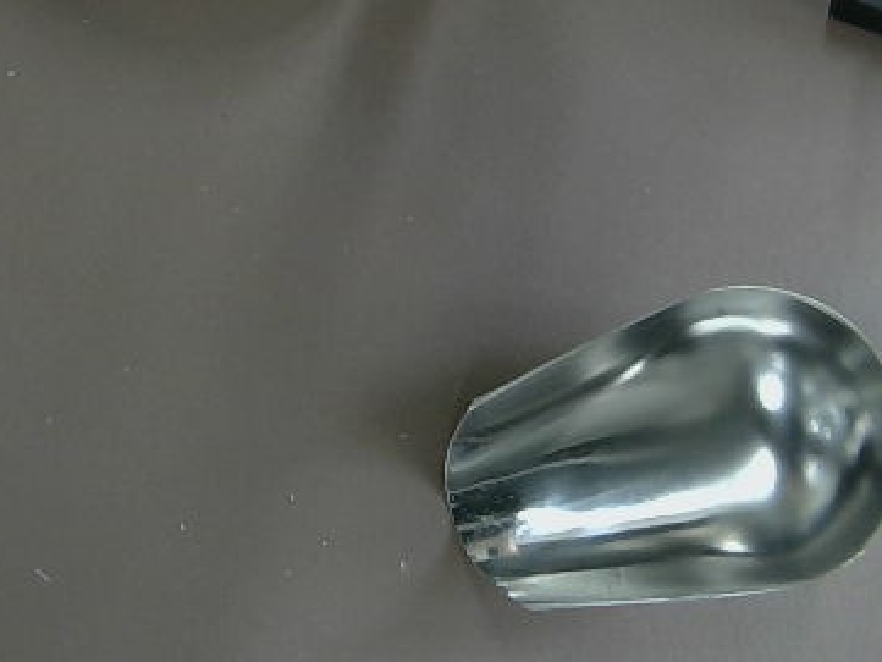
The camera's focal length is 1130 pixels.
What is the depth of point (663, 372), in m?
0.38
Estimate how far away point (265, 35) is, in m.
0.43
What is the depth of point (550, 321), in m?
0.41
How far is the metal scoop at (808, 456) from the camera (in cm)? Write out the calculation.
Actual size ≈ 9.2 cm
Edges: (795, 293), (818, 576)
Apparent size = √((818 − 795)² + (576 − 293)²) = 284 px
Depth = focal length × actual size / apparent size = 1130 × 9.2 / 284 = 36.6 cm
